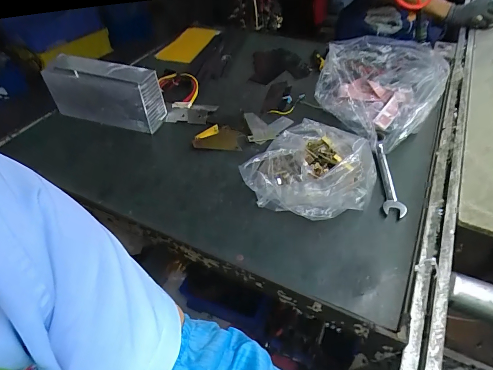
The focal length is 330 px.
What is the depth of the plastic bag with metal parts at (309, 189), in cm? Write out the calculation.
Edges: (239, 168), (376, 168)
Actual span ≈ 21.5 cm
Span in the image = 376 - 239 = 137 px
Depth = focal length * actual span / span in the image = 330 * 21.5 / 137 = 51.8 cm
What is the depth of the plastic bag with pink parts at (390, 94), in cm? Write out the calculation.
Edges: (328, 44), (430, 113)
Actual span ≈ 22.7 cm
Span in the image = sqrt((430 - 328)^2 + (113 - 44)^2) = 123 px
Depth = focal length * actual span / span in the image = 330 * 22.7 / 123 = 60.9 cm
